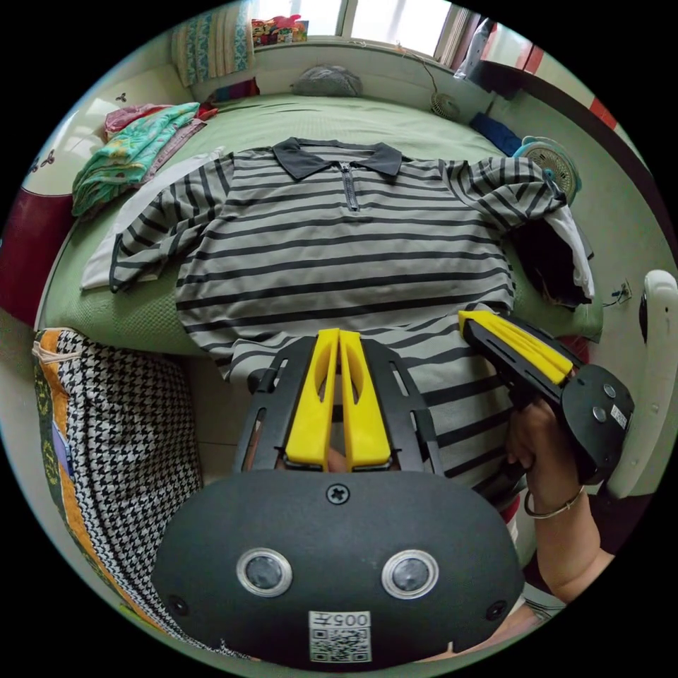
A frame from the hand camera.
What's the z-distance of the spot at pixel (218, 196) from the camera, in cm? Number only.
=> 24.6
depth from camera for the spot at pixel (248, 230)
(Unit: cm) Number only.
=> 25.2
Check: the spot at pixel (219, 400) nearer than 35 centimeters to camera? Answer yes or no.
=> No.
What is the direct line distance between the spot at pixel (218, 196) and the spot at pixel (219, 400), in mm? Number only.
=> 605
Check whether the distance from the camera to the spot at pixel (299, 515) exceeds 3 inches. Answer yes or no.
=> No.
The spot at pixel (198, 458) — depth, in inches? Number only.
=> 21.4
